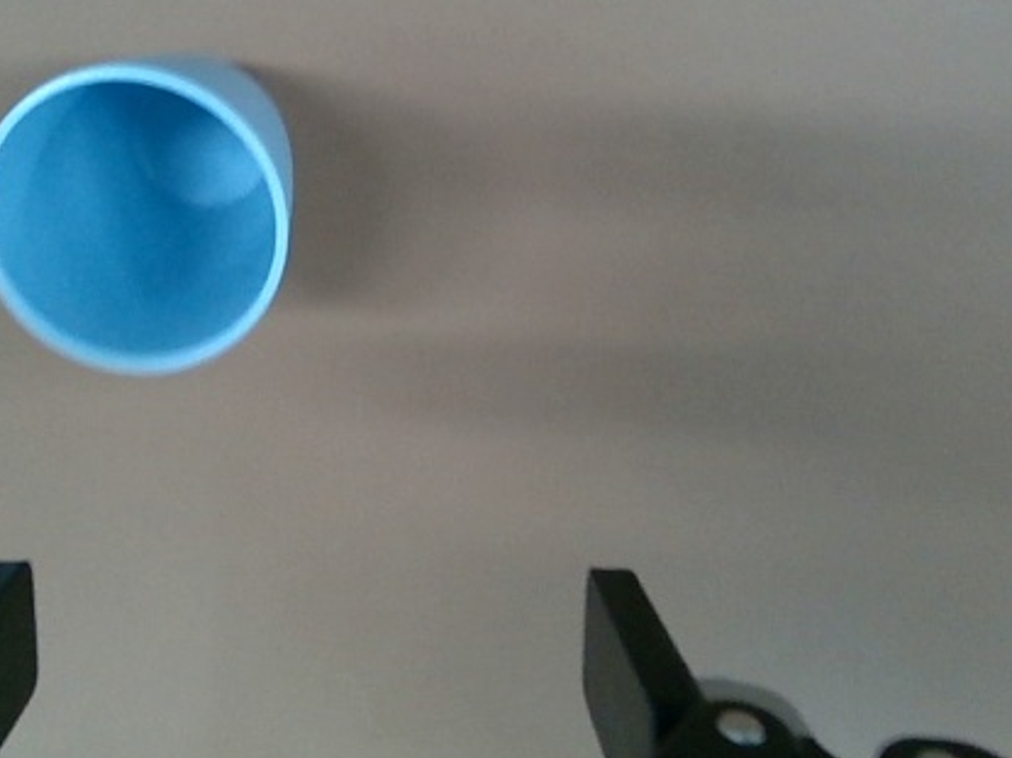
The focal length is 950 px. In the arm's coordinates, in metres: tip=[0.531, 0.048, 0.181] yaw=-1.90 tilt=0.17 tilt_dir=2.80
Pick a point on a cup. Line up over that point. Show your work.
Cup: at (135, 220)
Going straight down, the gripper lands at: (347, 265)
Gap right in the picture ≈ -0.070 m
Gap up in the picture ≈ 0.023 m
Picture right, in the arm's axes = (cos(yaw), sin(yaw)) = (cos(-1.90), sin(-1.90)) = (-0.323, -0.946)
Picture up, in the arm's axes = (-sin(yaw), cos(yaw)) = (0.946, -0.323)
Move = gap right × picture right + gap up × picture up = -0.070 × (-0.323, -0.946) + 0.023 × (0.946, -0.323) = (0.044, 0.059) m
New position = tip + move = (0.531, 0.048) + (0.044, 0.059) = (0.575, 0.107) m
Length of the move = √(0.044² + 0.059²) = 0.074 m
Lined up to begin with (within 0.02 m)? 0.074 ≥ 0.02, so no
